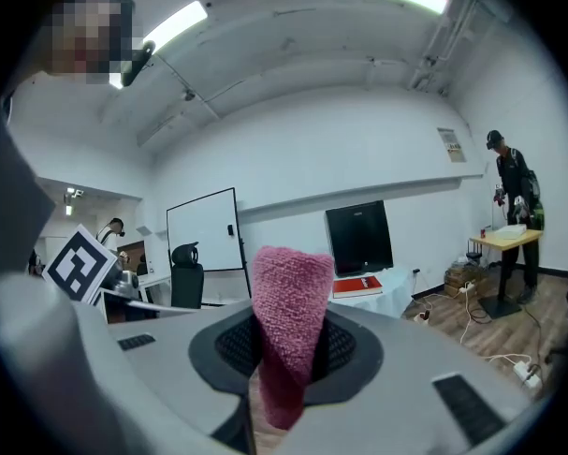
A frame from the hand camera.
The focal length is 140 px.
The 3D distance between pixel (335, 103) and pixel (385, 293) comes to 7.0 ft.
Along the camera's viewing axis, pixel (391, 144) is 4.2 ft out.
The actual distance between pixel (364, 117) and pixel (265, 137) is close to 4.2 ft.
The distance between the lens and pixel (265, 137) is 5.2 ft.
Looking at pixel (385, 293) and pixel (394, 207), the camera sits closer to pixel (385, 293).
